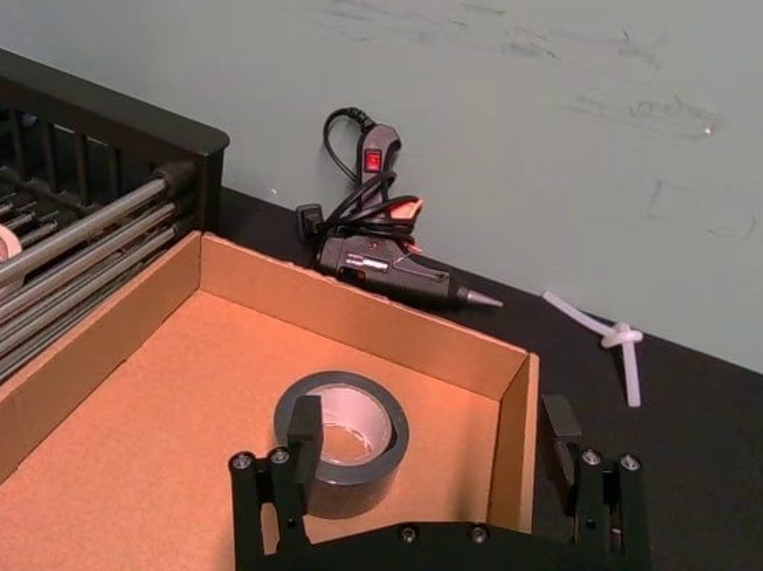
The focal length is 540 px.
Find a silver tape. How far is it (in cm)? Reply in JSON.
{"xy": [352, 478], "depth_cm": 21.5}
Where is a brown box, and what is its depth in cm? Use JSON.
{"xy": [100, 458], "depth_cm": 22.3}
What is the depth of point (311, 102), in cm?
37.0
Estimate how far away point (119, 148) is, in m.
0.293
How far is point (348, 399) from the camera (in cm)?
25.6
